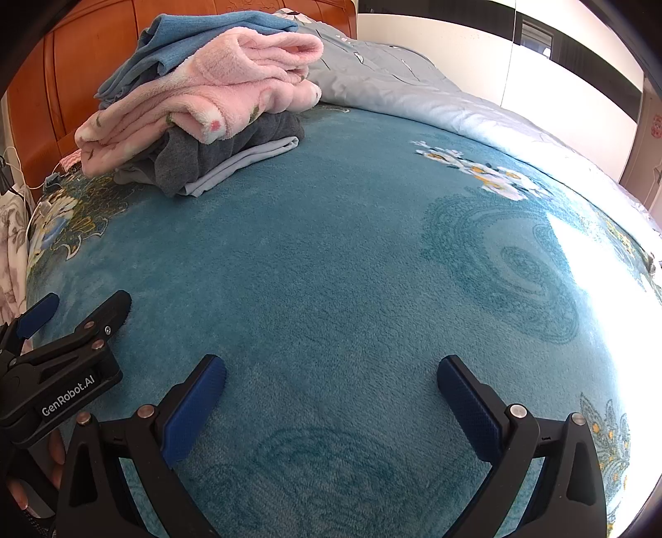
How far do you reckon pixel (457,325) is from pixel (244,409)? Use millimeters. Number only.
115

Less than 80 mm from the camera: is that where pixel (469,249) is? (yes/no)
No

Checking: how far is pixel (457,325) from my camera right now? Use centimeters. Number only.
12.6

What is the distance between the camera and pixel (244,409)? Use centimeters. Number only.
9.6

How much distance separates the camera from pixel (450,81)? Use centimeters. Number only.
94.5

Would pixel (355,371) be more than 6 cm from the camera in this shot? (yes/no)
Yes

